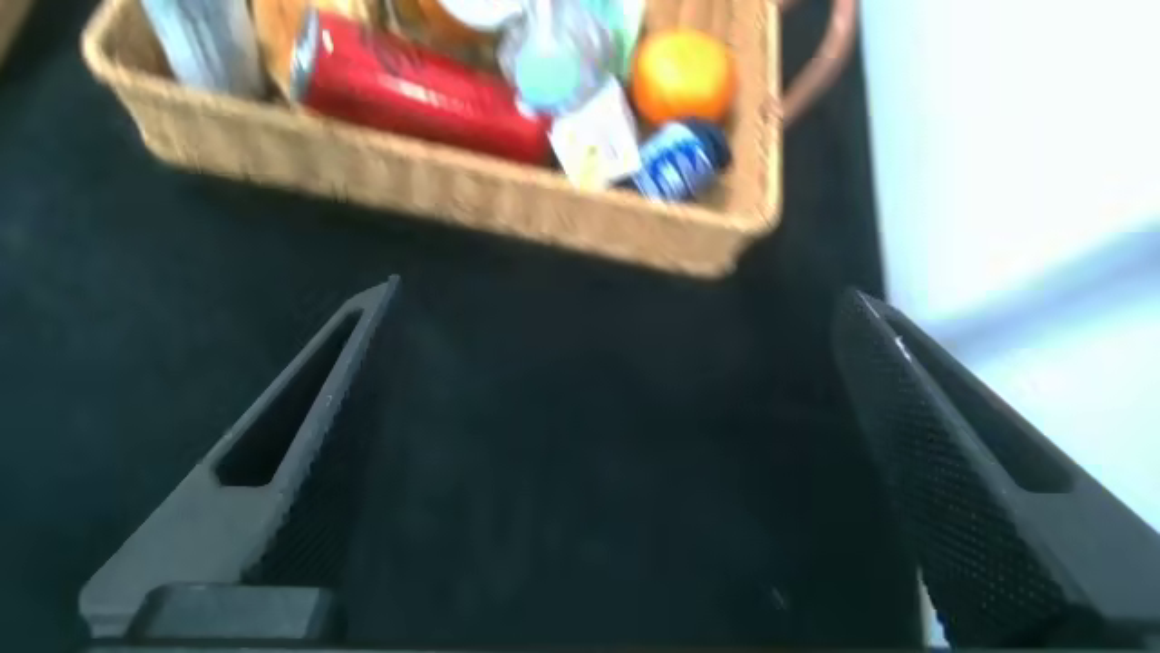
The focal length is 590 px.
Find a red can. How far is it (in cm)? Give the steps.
Location: (372, 80)
Opposite edges: (296, 52), (545, 136)
Size in pixels = √((545 − 296)² + (136 − 52)²) = 263 px
True size ≈ 14.1 cm
Depth = focal length × true size ÷ size in pixels = 590 × 14.1 ÷ 263 = 31.6 cm
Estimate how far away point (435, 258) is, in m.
0.379
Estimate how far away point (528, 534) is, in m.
0.329
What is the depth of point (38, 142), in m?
0.355
